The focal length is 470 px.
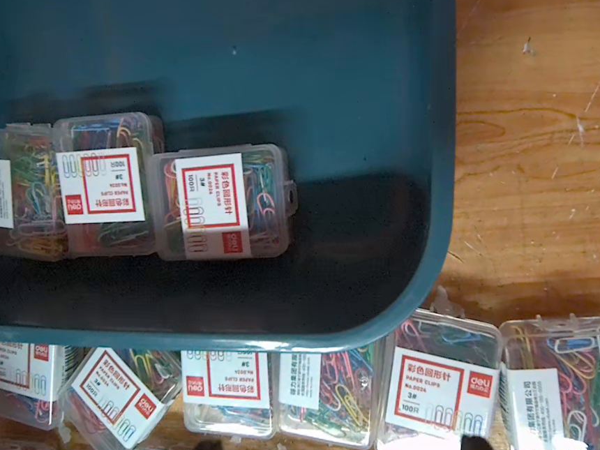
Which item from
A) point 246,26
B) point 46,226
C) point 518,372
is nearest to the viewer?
point 518,372

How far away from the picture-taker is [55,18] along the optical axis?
0.919 feet

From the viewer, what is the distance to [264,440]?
0.907 feet

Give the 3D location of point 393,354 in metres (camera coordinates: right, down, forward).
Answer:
(0.045, 0.056, 0.220)

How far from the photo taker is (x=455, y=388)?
0.213m

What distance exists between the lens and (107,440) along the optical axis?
0.283 metres

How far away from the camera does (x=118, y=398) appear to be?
0.899ft

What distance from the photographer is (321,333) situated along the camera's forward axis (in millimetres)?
187

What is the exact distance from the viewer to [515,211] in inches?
8.60

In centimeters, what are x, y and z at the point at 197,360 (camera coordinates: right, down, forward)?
(-5.2, 6.5, 25.5)

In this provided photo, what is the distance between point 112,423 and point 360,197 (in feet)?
0.594

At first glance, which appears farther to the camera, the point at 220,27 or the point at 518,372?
the point at 220,27

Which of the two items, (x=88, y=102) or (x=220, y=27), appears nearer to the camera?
(x=220, y=27)

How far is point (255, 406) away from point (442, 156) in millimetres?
158

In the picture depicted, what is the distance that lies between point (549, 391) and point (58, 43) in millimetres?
310

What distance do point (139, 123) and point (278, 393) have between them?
149 mm

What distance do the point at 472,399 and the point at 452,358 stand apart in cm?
1.9

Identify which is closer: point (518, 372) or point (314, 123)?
point (518, 372)

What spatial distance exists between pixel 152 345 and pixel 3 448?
0.182 meters

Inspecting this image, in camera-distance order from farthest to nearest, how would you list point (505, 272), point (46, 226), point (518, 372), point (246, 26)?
1. point (46, 226)
2. point (246, 26)
3. point (505, 272)
4. point (518, 372)

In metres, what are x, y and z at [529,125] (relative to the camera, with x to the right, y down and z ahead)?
(0.110, -0.044, 0.212)

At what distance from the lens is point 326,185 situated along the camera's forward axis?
244 millimetres

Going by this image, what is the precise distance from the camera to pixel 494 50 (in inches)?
8.35
